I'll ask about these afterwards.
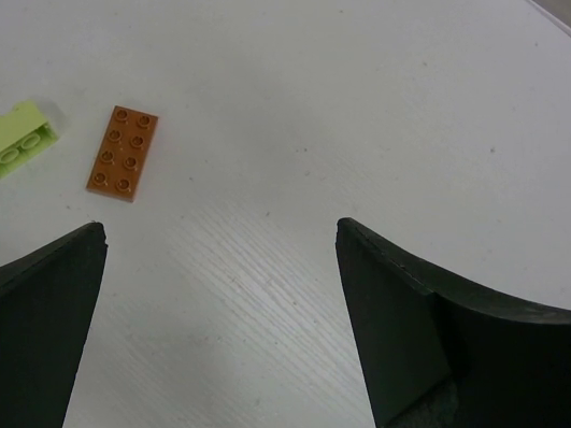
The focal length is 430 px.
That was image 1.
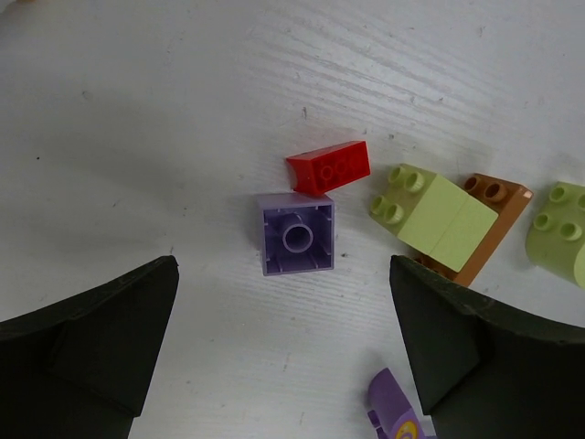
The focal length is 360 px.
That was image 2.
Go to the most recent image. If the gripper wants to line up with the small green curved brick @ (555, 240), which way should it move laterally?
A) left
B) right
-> B) right
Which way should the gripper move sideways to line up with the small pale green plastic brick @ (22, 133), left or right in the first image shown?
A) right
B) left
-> B) left
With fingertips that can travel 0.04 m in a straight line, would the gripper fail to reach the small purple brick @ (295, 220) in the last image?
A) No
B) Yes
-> A) No
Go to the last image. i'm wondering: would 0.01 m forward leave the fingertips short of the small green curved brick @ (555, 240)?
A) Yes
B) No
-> A) Yes
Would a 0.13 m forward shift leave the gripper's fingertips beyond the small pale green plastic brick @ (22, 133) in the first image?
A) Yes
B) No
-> A) Yes
